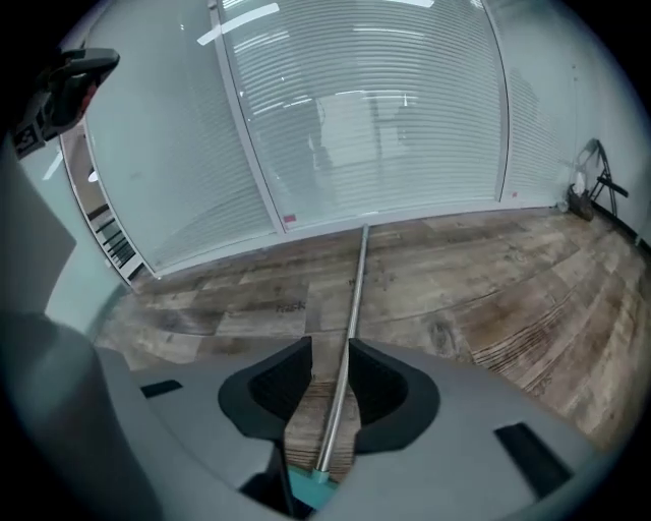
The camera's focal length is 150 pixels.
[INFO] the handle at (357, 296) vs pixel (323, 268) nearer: The handle at (357, 296).
